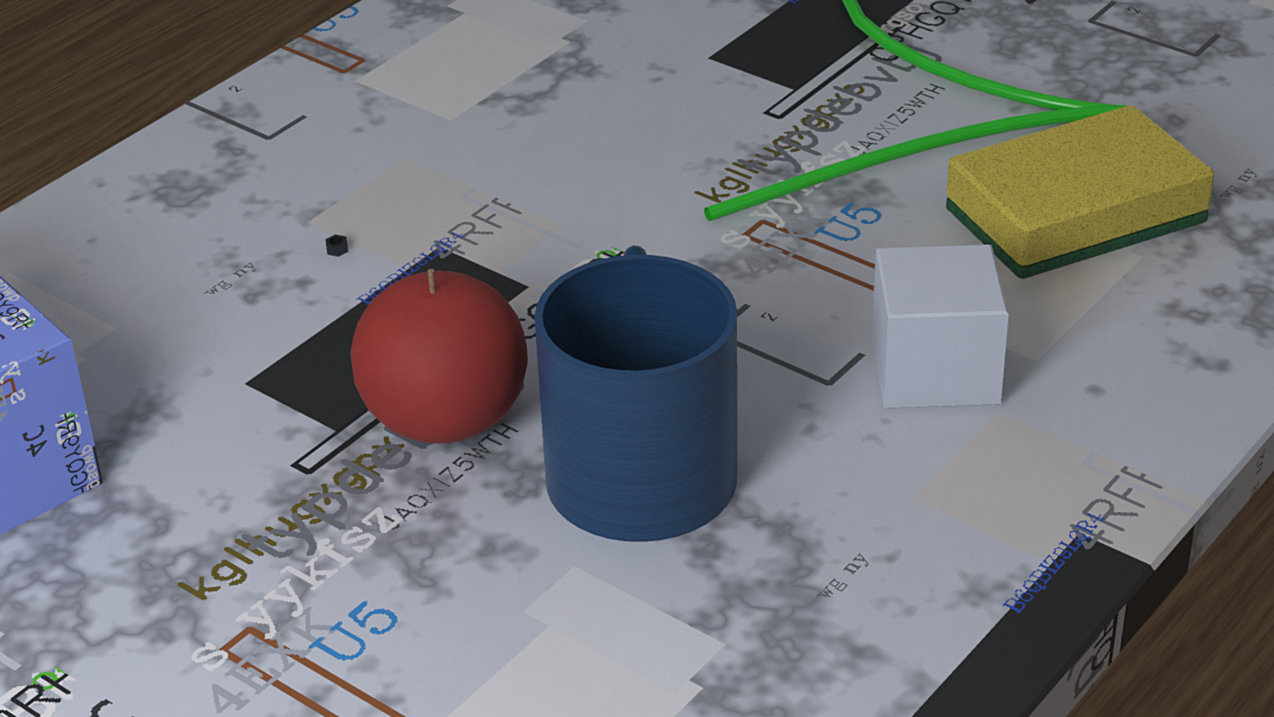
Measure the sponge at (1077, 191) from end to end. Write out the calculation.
True span ≈ 10.8 cm
Opposite edges: (964, 224), (1195, 157)
Span in pixels = √((1195 - 964)² + (224 - 157)²) = 241 px
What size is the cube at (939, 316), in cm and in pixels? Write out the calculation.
True span ≈ 6.6 cm
Opposite edges: (937, 247), (942, 406)
Span in pixels = √((942 - 937)² + (406 - 247)²) = 159 px
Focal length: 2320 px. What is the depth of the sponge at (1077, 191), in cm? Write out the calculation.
Distance = focal length · true span / span in pixels = 2320 · 10.8 / 241 = 104.0 cm
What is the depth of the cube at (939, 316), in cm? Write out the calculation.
Distance = focal length · true span / span in pixels = 2320 · 6.6 / 159 = 96.3 cm
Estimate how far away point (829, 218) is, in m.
1.064
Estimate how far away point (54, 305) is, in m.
1.027
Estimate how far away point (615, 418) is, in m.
0.858
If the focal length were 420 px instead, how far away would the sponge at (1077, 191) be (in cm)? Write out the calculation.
Distance = focal length · true span / span in pixels = 420 · 10.8 / 241 = 18.8 cm
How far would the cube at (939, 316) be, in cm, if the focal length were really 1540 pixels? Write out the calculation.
Distance = focal length · true span / span in pixels = 1540 · 6.6 / 159 = 63.9 cm
